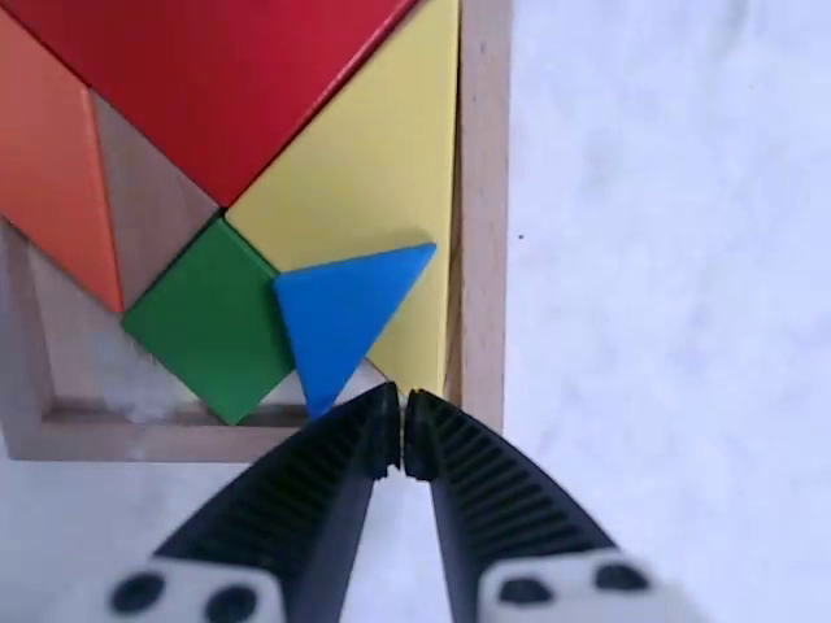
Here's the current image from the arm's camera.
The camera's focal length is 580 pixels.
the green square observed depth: 12.8 cm
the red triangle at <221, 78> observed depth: 11.3 cm
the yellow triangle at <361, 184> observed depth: 11.8 cm
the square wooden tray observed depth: 14.1 cm
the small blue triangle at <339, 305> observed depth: 12.2 cm
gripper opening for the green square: 3.3 cm
